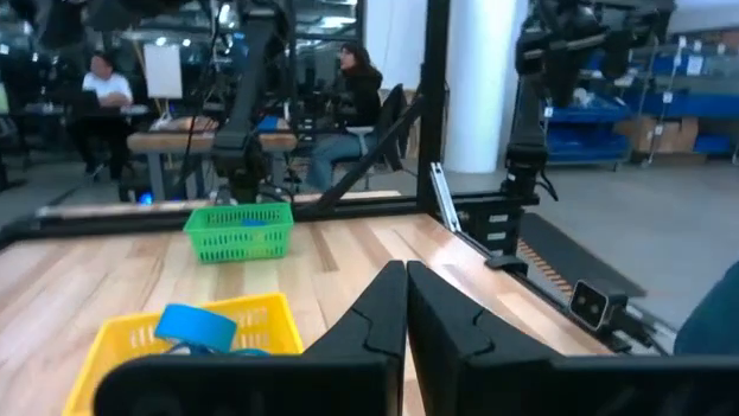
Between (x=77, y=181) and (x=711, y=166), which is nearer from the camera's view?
(x=77, y=181)

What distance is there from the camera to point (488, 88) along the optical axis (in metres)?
4.389

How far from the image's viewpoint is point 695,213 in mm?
3466

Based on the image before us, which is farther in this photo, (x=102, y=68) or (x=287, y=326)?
(x=102, y=68)

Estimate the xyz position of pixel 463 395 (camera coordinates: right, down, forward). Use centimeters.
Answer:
(1.5, 2.9, 6.0)

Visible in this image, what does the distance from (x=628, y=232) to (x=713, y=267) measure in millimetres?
614

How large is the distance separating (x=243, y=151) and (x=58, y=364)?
0.392 meters

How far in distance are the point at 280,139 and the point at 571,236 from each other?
7.374ft

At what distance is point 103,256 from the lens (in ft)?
1.879

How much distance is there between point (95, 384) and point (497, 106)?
472.4cm

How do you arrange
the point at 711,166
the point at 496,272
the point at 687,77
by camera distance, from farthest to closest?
the point at 711,166
the point at 687,77
the point at 496,272

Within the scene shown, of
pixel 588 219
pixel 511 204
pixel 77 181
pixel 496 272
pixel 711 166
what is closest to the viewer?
pixel 496 272

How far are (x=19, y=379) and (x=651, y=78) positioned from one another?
5.958m

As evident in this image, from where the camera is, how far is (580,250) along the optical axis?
262.6 cm

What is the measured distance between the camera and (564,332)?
420 mm

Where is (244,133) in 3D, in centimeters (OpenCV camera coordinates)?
(-21.5, -12.9, 66.4)

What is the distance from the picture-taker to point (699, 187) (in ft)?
14.219

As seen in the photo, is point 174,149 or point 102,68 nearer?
point 174,149

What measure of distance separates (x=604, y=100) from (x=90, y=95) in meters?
5.712

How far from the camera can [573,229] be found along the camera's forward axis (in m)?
3.003

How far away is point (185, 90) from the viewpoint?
204.0 cm

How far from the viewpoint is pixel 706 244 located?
276.5 cm

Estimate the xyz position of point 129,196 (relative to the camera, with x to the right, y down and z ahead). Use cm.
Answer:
(-142.4, -7.1, 227.3)
